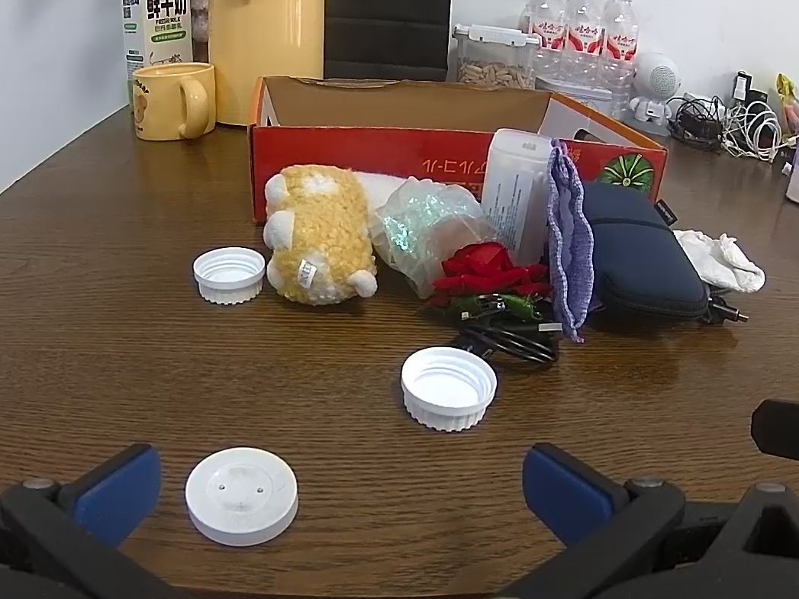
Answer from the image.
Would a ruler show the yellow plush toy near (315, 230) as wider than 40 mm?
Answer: yes
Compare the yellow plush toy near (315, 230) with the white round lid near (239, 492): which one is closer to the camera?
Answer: white round lid
